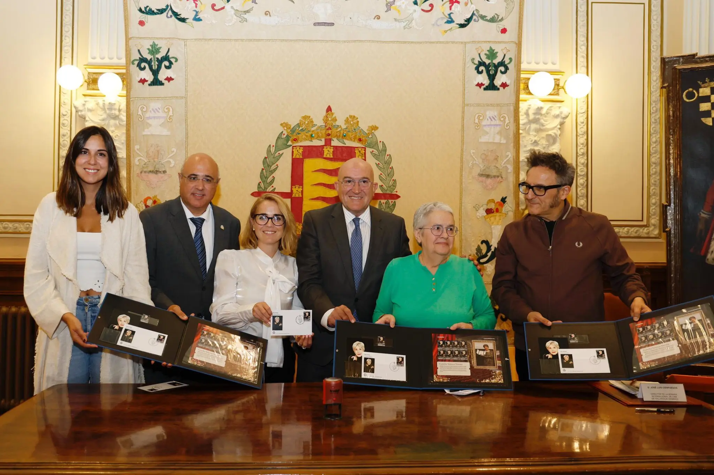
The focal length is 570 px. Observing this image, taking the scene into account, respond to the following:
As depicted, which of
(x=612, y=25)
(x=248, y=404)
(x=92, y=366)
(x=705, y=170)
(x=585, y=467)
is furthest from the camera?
(x=612, y=25)

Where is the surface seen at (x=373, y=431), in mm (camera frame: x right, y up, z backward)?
(58, -693, -2047)

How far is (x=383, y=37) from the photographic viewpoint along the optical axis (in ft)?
16.1

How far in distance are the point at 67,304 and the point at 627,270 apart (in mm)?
2885

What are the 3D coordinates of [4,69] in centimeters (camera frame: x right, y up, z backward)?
(-320, 153, -521)

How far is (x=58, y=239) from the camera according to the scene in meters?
2.83

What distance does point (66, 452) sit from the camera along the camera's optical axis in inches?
72.1

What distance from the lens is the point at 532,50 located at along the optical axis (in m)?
5.42

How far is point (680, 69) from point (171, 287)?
4.15 metres

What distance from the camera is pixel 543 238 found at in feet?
10.3

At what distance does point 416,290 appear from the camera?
9.46ft

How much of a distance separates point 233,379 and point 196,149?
2.84m

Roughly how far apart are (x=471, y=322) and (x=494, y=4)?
3.21 m

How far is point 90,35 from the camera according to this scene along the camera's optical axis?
5184 millimetres

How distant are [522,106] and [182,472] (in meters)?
4.63

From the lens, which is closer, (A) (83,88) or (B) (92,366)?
(B) (92,366)

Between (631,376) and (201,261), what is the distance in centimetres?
234

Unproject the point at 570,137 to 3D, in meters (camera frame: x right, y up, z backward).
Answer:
(2.05, 0.96, -5.50)

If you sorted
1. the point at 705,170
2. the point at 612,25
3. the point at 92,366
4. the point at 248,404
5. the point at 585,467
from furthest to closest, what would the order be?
the point at 612,25 > the point at 705,170 > the point at 92,366 > the point at 248,404 > the point at 585,467

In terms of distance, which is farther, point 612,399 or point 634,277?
point 634,277

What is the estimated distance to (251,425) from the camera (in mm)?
2105

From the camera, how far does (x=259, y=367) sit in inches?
105

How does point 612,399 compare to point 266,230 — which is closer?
point 612,399
